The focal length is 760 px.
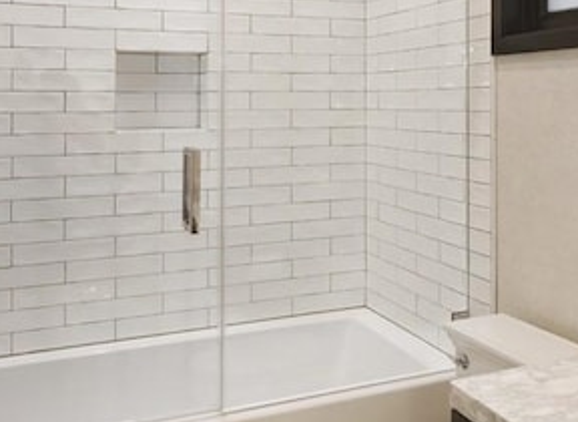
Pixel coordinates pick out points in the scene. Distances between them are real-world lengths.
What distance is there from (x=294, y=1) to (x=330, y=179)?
0.69m

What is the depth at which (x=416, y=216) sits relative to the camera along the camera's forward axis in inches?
107

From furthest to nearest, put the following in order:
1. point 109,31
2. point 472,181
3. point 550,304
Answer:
point 109,31 → point 472,181 → point 550,304

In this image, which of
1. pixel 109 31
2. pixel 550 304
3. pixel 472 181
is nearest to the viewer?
pixel 550 304

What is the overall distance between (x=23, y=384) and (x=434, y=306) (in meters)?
1.42

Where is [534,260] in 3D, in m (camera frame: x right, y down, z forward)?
(0.69, 0.14, 2.06)

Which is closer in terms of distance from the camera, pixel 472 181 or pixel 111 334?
pixel 472 181

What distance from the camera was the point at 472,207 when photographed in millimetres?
2381

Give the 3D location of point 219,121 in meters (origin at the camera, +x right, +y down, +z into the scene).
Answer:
(-0.24, -0.33, 2.80)

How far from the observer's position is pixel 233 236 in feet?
9.47

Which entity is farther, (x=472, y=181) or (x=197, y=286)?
(x=197, y=286)

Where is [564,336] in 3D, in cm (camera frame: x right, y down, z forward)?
(73, 33, 193)

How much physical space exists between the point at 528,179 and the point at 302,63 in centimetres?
112

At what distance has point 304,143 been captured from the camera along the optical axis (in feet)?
9.53

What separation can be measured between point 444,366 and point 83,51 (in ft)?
5.49

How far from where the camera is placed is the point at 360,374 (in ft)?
9.03

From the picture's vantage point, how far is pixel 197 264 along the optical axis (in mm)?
2929

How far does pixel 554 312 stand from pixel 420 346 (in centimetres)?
73

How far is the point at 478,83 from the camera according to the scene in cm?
230

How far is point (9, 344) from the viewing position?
2779mm

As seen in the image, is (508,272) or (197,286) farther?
(197,286)

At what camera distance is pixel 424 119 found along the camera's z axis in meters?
2.64

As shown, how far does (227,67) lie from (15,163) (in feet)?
2.61
